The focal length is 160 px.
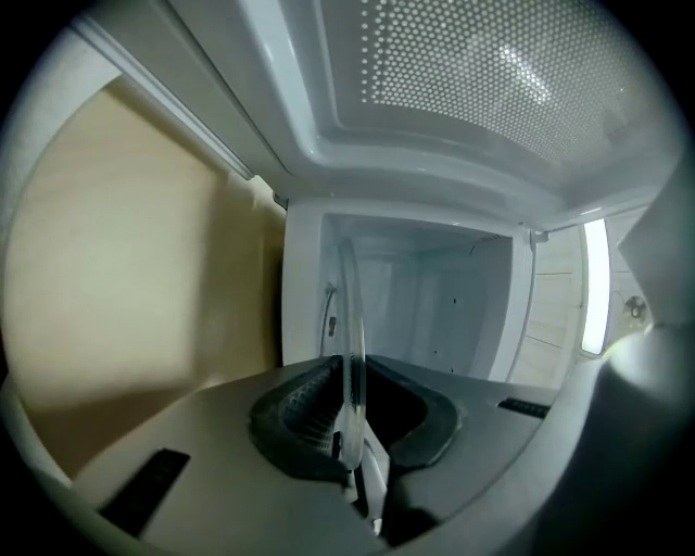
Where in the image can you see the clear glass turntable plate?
[350,315]

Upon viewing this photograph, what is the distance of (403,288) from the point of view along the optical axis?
366mm

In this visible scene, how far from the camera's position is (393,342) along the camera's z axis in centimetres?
39.0

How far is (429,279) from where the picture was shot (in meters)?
0.320

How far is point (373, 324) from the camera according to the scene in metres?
0.394

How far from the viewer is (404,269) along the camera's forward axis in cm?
35.4
